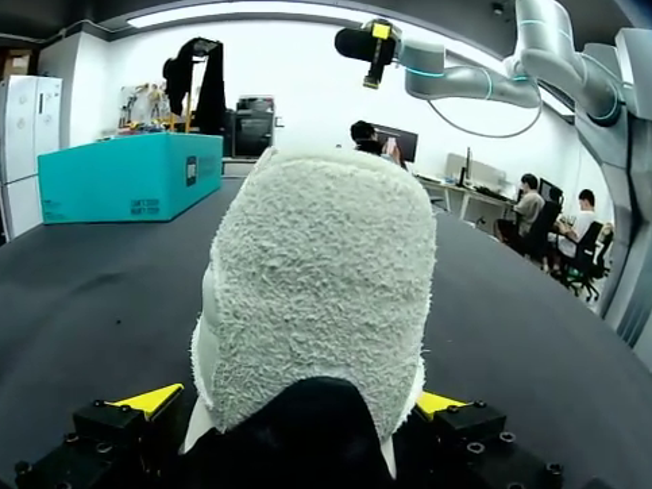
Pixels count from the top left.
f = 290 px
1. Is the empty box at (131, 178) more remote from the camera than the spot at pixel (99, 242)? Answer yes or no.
Yes.
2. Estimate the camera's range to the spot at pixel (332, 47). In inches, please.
105.9
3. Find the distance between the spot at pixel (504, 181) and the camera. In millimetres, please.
3272
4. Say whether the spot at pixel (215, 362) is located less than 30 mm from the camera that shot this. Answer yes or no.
No.
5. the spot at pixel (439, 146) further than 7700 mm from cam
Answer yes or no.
No.
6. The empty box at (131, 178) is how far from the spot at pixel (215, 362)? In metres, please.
0.423
